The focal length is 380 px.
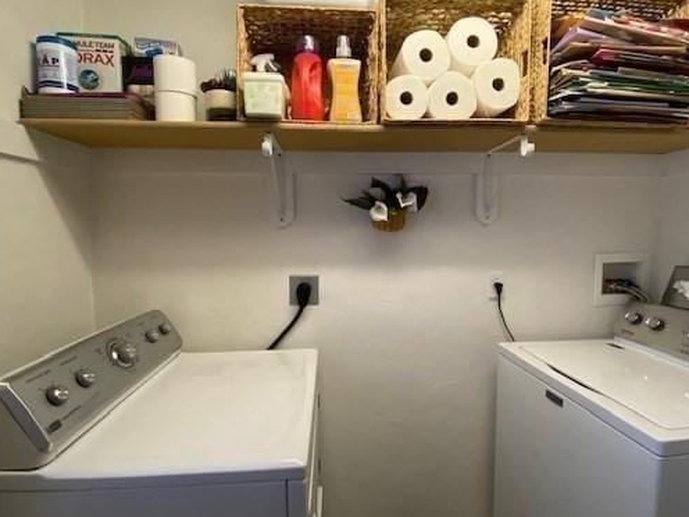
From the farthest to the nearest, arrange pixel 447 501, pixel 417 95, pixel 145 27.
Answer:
pixel 447 501
pixel 145 27
pixel 417 95

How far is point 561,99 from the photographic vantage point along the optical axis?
3.41ft

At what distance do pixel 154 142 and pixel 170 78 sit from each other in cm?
28

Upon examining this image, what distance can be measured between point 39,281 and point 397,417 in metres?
1.28

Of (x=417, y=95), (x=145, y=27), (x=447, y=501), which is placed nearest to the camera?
(x=417, y=95)

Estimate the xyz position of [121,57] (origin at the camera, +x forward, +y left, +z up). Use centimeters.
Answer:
(113, 65, 59)

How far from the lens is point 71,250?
1.28 m

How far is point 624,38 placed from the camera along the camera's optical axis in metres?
1.02

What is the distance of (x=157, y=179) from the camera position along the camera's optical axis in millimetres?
1383

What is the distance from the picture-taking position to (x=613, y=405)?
0.92 m

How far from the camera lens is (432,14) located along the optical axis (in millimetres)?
1102

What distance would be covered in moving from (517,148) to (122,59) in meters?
1.32

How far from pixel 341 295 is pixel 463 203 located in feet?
1.93

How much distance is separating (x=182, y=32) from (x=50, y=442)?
1.29 metres

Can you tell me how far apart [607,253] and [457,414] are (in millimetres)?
892

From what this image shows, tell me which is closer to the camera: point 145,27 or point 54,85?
point 54,85

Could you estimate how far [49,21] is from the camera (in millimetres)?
1154

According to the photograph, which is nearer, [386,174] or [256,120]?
[256,120]

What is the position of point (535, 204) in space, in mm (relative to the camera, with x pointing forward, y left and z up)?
(1483, -760, 213)

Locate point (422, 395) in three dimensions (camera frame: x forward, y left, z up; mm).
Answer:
(1528, -314, -538)

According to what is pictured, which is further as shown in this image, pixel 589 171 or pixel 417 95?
pixel 589 171

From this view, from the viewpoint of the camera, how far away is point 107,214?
1387 millimetres

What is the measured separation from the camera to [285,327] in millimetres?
1453
